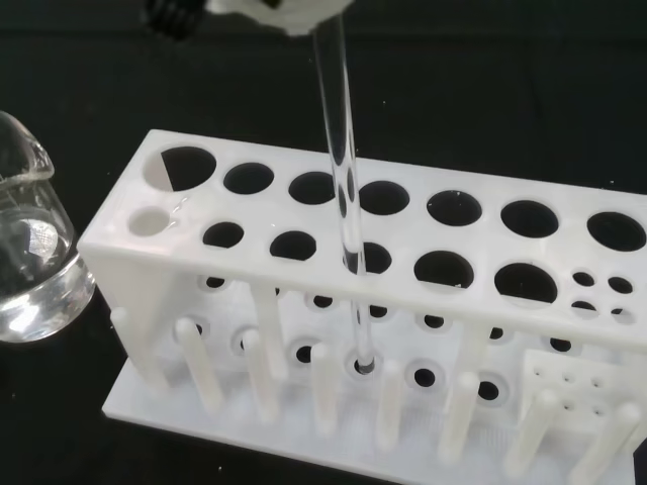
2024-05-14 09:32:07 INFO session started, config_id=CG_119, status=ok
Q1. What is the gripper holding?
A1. A clear glass rod or tube

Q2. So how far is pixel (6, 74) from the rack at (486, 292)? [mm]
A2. 407 mm

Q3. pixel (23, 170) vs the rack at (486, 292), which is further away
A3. Pixel (23, 170)

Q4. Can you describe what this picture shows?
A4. A clear glass rod or tube is held upright in a white plastic test tube rack on a dark surface, with part of a clear glass vessel of liquid at the left.

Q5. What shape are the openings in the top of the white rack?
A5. They are round.

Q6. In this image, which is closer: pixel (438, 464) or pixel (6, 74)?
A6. Pixel (438, 464)

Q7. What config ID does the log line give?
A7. The config ID is CG_119.

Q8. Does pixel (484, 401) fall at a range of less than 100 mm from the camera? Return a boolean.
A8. False

